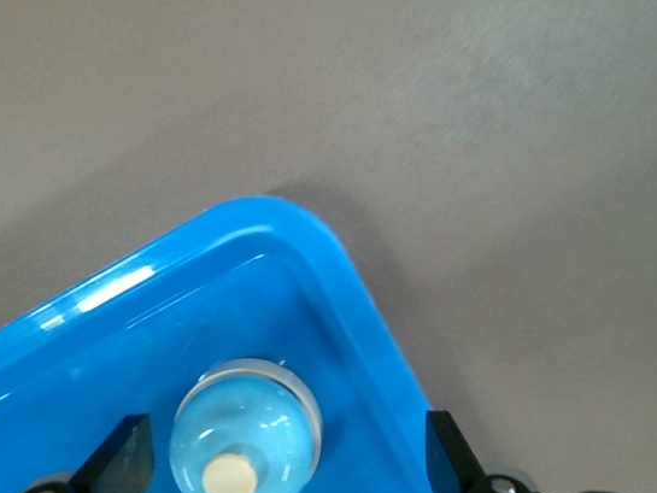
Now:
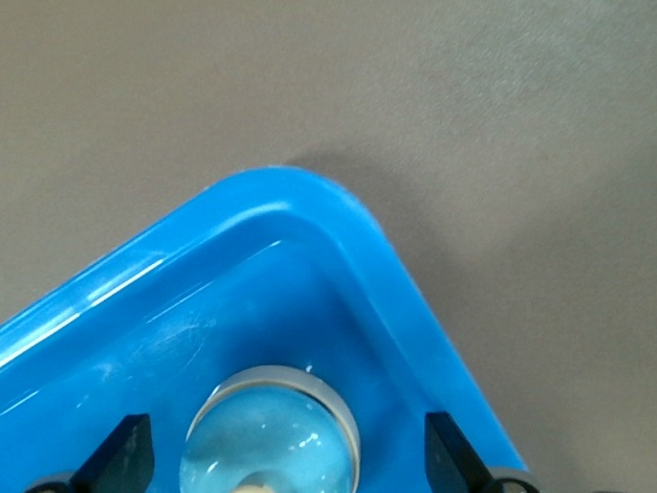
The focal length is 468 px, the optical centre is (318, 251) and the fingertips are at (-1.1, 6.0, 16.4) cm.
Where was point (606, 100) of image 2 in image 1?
[534, 154]
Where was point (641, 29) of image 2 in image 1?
[562, 100]
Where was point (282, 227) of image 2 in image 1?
[265, 244]
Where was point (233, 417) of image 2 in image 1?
[216, 400]
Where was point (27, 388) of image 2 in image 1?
[32, 374]
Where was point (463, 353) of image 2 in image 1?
[408, 356]
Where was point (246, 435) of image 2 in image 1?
[227, 414]
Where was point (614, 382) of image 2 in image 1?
[530, 381]
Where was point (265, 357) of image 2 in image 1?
[245, 351]
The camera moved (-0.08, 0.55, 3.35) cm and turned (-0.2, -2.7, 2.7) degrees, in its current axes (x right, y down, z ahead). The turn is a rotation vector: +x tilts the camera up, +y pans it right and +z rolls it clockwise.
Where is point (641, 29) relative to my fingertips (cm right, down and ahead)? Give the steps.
Match in image 1: (562, 100)
Lens distortion: small
With the camera's turn undone = (562, 100) rotated by (0.2, 2.7, -2.7) degrees = (583, 82)
Parallax in x = 583 - 641 = -58 px
Pixels from centre = 583 - 318 = 265 px
Depth = (focal length * move right - pixels from centre * move ahead) / parallax = (468 * (-0.08) - 265 * 3.35) / (-58) = (-37.44 - 887.75) / (-58) = -925.19 / (-58) = 16.0 cm
Right of the camera = (x - centre x) * depth / focal length = (641 - 318) * 16.0 / 468 = 11.0 cm
Down from the camera = (y - centre y) * depth / focal length = (29 - 251) * 16.0 / 468 = -7.6 cm
From the fingertips = (right, down, depth) - fingertips = (11.0, -7.6, 16.0) - (-1.1, 6.0, 16.4) = (12.1, -13.6, -0.4) cm
Is that point where the fingertips would close? no
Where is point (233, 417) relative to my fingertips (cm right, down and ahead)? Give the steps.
Match in image 1: (216, 400)
Lens distortion: small
With the camera's turn undone = (216, 400) rotated by (0.2, 2.7, -2.7) degrees = (246, 401)
Parallax in y = 401 - 417 = -16 px
Pixels from centre = 401 - 251 = 150 px
Depth = (focal length * move down - pixels from centre * move ahead) / parallax = (468 * 0.55 - 150 * 3.35) / (-16) = (257.4 - 502.5) / (-16) = -245.1 / (-16) = 15.3 cm
Right of the camera = (x - centre x) * depth / focal length = (233 - 318) * 15.3 / 468 = -2.8 cm
Down from the camera = (y - centre y) * depth / focal length = (417 - 251) * 15.3 / 468 = 5.4 cm
From the fingertips = (right, down, depth) - fingertips = (-2.8, 5.4, 15.3) - (-1.1, 6.0, 16.4) = (-1.7, -0.6, -1.1) cm
Is that point where the fingertips would close? yes
